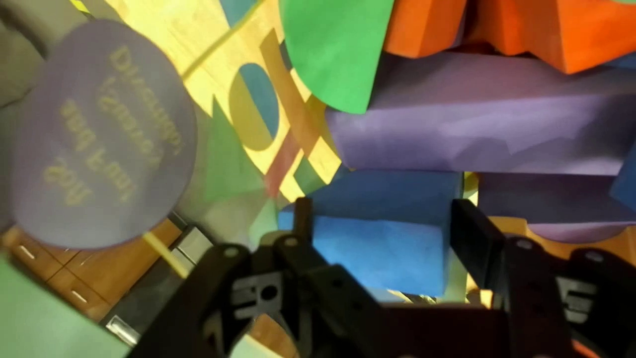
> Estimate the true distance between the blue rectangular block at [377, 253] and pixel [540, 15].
About 10.7 centimetres.
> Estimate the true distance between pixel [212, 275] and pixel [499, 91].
About 13.0 centimetres.
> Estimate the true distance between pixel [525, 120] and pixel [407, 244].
About 6.9 centimetres.
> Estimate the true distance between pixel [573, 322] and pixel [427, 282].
About 4.8 centimetres.
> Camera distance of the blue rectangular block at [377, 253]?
About 15.1 centimetres.
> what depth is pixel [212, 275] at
About 10.1 centimetres.
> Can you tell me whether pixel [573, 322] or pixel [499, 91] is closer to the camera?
Pixel [573, 322].
